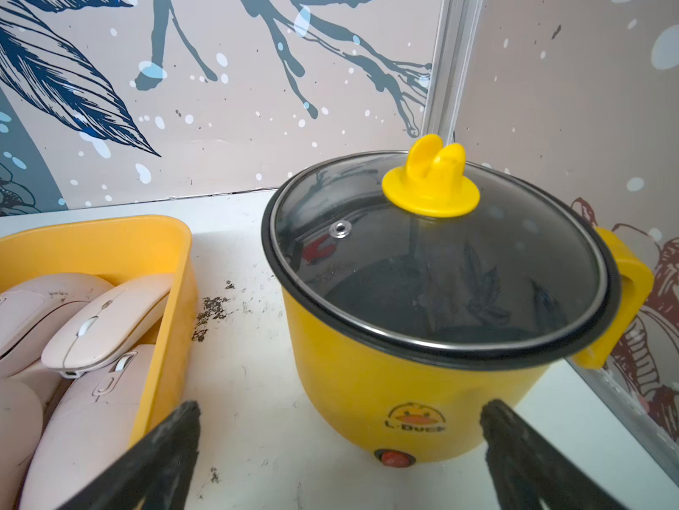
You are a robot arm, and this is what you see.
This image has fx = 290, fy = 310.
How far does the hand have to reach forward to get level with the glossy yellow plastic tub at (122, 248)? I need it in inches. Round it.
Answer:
6 inches
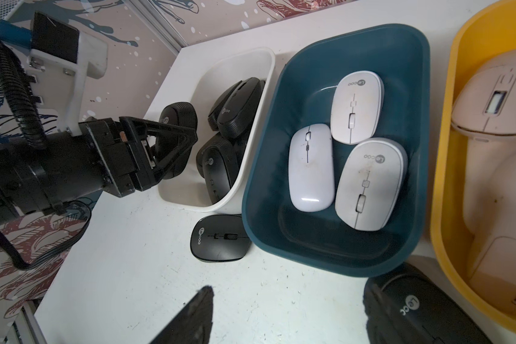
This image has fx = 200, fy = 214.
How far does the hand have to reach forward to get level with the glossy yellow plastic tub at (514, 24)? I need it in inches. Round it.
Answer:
6 inches
